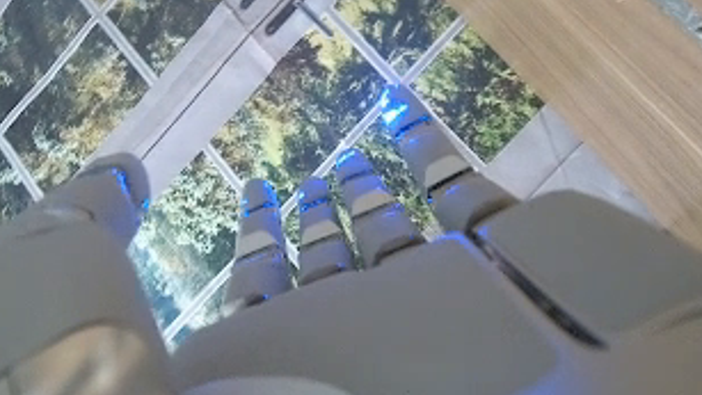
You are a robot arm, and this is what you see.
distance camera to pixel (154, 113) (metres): 0.578
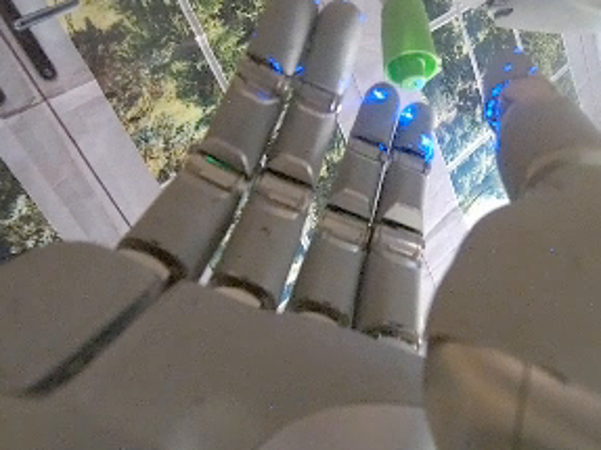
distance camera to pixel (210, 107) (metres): 0.553
